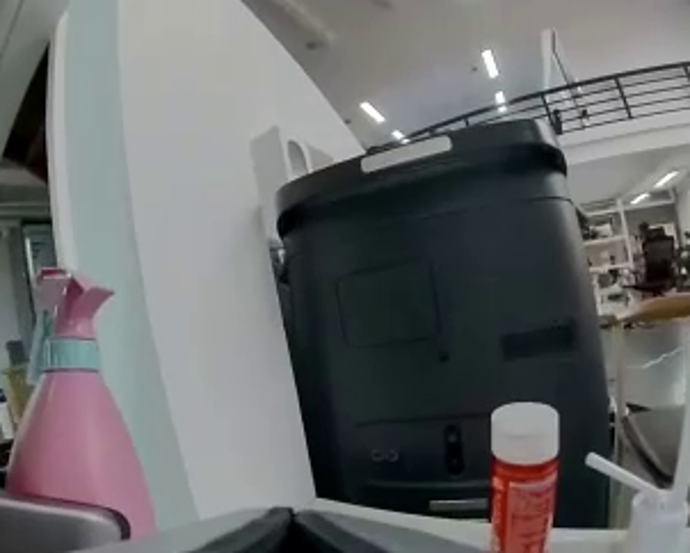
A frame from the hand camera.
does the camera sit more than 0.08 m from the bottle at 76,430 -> yes
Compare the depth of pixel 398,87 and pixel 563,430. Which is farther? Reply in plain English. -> Of pixel 398,87 and pixel 563,430, the more distant from the viewpoint is pixel 398,87.
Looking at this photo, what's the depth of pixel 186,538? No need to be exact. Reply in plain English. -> The distance between the camera and pixel 186,538 comes out to 0.06 m.
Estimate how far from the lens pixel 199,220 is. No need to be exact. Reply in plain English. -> Along the camera's viewing axis, pixel 199,220 is 0.46 m out.
